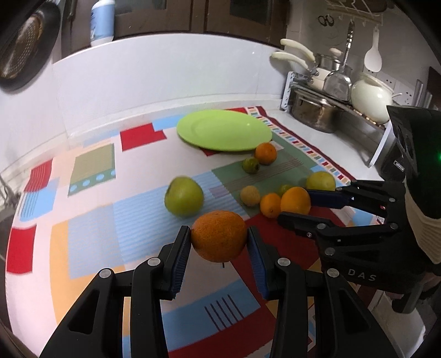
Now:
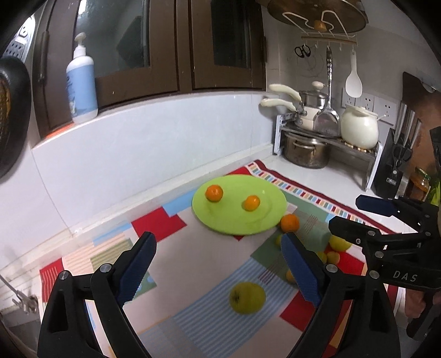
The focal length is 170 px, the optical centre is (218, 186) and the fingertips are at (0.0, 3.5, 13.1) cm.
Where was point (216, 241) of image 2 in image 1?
[186, 153]
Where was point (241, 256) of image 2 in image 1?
[202, 168]
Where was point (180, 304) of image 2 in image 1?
[125, 194]
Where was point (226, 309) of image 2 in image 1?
[160, 206]
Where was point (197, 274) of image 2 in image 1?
[154, 174]
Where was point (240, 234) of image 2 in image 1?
[208, 148]
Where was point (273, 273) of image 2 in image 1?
[228, 190]
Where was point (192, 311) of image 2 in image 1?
[131, 201]
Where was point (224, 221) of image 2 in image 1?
[200, 138]
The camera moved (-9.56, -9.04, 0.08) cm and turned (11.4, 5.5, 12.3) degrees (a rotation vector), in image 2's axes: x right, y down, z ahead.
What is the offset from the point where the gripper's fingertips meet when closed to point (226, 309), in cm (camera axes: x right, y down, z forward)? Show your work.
In image 1: (160, 206)
Lens distortion: large, but it mostly cancels out here
With the camera's turn undone = (160, 206) rotated by (-11.4, -5.5, -12.3) degrees = (148, 258)
Shift in x = 148 - 226 = -78 px
Pixels from centre = 148 - 218 = -70 px
Depth = (focal length * move right - pixels from centre * move ahead) / shift = (170 * (-9.56) - (-70) * 0.08) / (-78) = (-1625.2 - (-5.6)) / (-78) = -1619.6 / (-78) = 20.8 cm
Right of the camera: about 1.2 cm
Down from the camera: about 18.7 cm
From the fingertips = (right, down, depth) - fingertips = (1.2, 18.7, 20.8) - (0.0, 3.5, 13.1) = (1.2, 15.2, 7.7) cm
Would the fingertips close on that exact spot? no
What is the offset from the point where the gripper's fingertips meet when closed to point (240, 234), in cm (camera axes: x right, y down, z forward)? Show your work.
In image 1: (208, 148)
Lens distortion: small
With the camera's turn undone = (208, 148) rotated by (-11.4, -5.5, -12.3) degrees = (188, 187)
Shift in x = 188 - 240 = -52 px
Pixels from centre = 188 - 218 = -30 px
Depth = (focal length * move right - pixels from centre * move ahead) / shift = (170 * (-9.56) - (-30) * 0.08) / (-52) = (-1625.2 - (-2.4)) / (-52) = -1622.8 / (-52) = 31.2 cm
Right of the camera: about 4.2 cm
Down from the camera: about 9.1 cm
From the fingertips = (right, down, depth) - fingertips = (4.2, 9.1, 31.2) - (0.0, 3.5, 13.1) = (4.2, 5.6, 18.1) cm
Would the fingertips close on that exact spot? no
